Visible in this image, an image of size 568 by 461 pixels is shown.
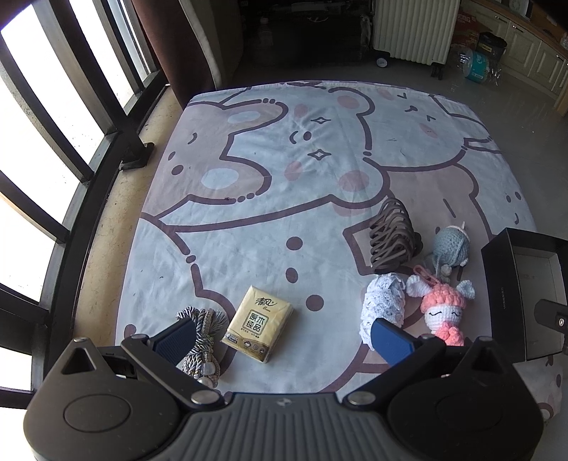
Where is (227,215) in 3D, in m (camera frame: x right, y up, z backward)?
(-0.082, 0.063, -0.376)

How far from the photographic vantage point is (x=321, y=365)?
0.928 feet

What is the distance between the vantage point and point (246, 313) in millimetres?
289

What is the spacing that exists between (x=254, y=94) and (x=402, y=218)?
0.423 meters

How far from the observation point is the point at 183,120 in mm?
501

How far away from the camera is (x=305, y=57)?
81.7cm

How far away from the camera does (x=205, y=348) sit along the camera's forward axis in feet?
0.918

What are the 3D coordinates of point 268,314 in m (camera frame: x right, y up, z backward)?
(-0.017, -0.060, -0.287)

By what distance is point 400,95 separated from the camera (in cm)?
47.5

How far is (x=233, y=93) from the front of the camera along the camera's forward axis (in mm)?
506

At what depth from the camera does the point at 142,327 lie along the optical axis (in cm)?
32.2

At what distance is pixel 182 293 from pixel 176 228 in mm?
104

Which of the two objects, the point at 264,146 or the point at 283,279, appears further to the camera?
the point at 264,146

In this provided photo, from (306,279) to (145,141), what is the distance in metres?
0.566

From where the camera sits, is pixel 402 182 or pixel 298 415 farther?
pixel 402 182

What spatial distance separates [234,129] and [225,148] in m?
0.053

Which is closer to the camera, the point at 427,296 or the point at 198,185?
the point at 427,296

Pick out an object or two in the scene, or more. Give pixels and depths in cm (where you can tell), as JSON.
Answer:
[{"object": "pink crochet doll", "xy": [443, 312], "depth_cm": 25.1}, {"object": "grey tassel cord", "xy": [204, 333]}, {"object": "yellow tissue pack", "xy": [257, 322], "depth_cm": 28.4}, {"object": "grey-blue crochet toy", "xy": [451, 244], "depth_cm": 28.2}, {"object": "cartoon-print sheet", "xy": [319, 148], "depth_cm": 41.3}]
